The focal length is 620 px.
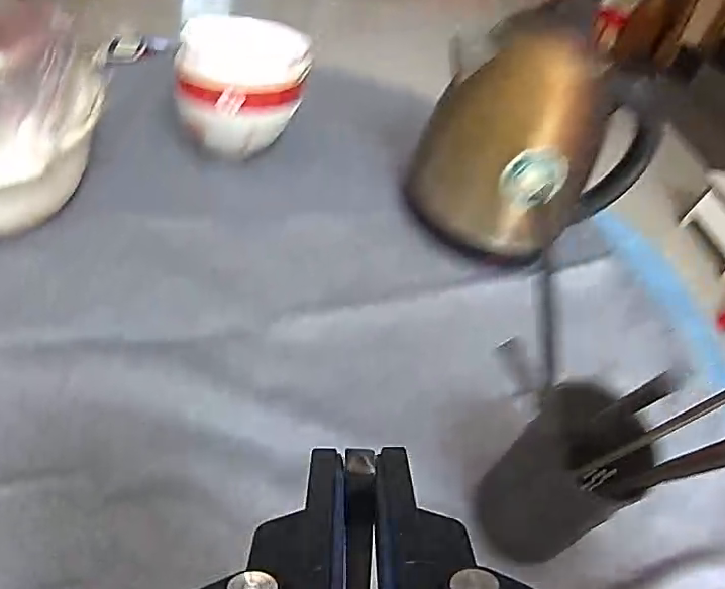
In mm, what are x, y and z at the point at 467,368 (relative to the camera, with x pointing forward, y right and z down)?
(464, 79, 56)

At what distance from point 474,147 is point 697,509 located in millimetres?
346

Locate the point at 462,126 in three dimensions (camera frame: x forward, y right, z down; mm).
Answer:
(493, 83, -138)

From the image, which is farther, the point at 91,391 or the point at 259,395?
the point at 259,395

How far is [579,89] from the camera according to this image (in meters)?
0.451

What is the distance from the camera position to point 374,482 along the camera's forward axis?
116 mm

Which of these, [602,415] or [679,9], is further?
[679,9]

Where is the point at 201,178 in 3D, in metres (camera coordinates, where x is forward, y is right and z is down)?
(0.538, -0.144, -0.105)

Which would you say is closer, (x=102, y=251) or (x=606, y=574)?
(x=606, y=574)

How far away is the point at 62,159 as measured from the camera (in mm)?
405

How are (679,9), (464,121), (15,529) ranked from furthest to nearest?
(679,9) → (464,121) → (15,529)

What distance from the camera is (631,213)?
189.5cm

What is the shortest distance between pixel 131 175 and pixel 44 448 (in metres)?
0.272

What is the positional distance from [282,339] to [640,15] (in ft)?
10.460

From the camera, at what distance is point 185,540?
1.058 feet

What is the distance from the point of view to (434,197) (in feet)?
1.749

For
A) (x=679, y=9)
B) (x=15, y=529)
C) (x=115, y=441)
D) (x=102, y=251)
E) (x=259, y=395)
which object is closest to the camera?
(x=15, y=529)

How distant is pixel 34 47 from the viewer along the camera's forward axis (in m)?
0.363

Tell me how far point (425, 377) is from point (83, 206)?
0.312m

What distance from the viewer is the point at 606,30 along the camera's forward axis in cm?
298.8

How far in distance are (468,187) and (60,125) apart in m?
0.325

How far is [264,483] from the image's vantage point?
36.0cm

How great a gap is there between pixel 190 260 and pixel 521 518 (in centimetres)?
30.5
